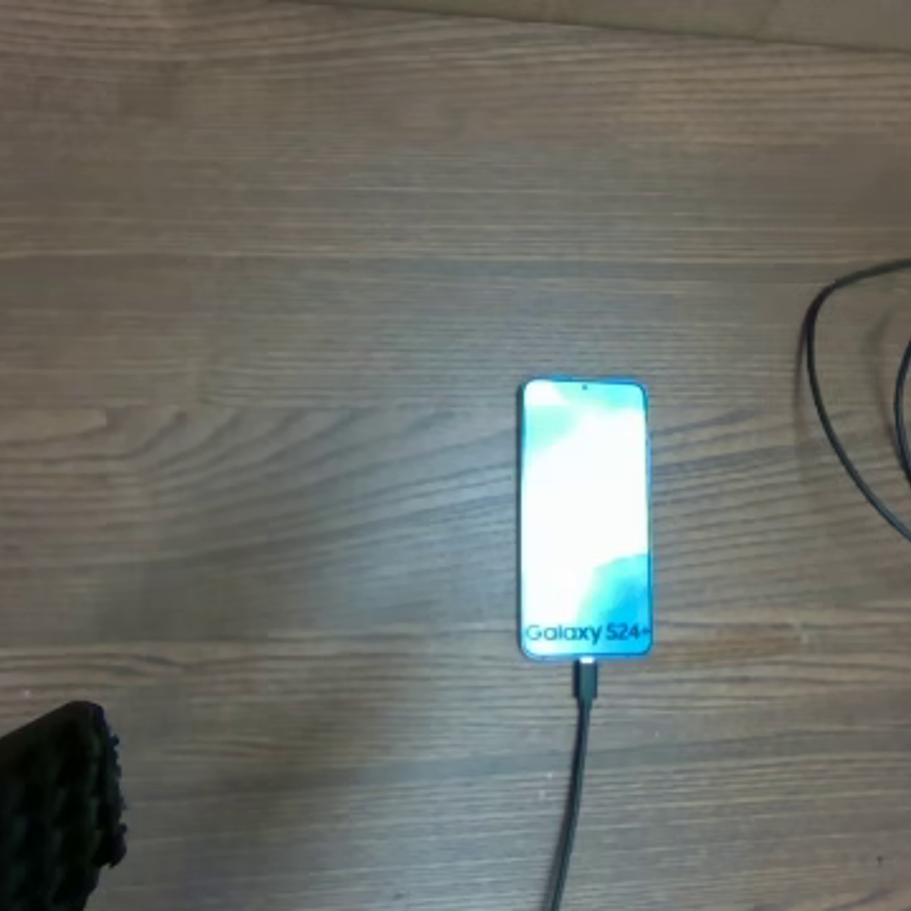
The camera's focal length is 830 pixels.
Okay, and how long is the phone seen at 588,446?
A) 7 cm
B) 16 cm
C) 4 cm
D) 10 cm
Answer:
B)
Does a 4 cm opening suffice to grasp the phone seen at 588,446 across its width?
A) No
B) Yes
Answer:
A)
